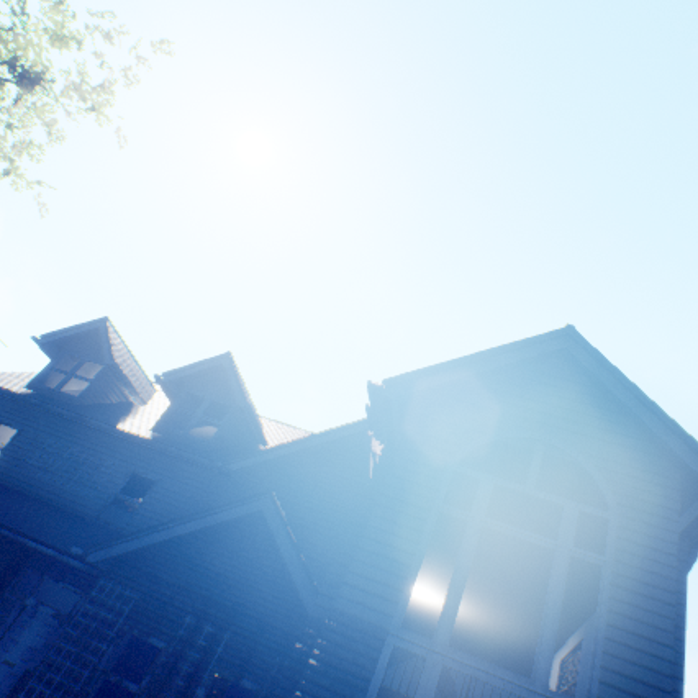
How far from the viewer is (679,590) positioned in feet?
23.8

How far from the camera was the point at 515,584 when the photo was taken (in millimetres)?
12490

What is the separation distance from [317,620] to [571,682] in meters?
9.21

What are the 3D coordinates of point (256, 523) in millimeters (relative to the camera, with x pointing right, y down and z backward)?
(-1919, 3803, -11512)

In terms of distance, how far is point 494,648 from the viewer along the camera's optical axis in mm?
17810

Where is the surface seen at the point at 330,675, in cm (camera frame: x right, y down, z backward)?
(-19, 395, -627)

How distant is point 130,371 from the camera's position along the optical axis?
19525mm

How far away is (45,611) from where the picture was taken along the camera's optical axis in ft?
43.9

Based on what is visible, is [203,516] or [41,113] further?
[41,113]

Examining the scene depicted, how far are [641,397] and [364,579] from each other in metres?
4.87

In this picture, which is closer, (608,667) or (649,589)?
(608,667)

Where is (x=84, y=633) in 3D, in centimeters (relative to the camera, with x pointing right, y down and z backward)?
(-496, 547, -1054)

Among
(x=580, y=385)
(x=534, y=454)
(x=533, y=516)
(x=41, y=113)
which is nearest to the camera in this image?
(x=534, y=454)

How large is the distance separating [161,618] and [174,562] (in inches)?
41.6

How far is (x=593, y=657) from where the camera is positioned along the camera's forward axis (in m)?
5.99

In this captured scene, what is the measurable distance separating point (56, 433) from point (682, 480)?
16.7 meters

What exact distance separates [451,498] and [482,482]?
3009mm

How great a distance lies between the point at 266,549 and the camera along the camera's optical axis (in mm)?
11109

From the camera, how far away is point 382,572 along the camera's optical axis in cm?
696

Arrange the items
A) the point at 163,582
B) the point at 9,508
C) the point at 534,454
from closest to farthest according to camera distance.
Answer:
the point at 534,454, the point at 163,582, the point at 9,508

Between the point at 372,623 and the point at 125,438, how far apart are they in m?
11.9

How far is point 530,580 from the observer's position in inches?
471

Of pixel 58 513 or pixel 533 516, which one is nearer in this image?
pixel 533 516
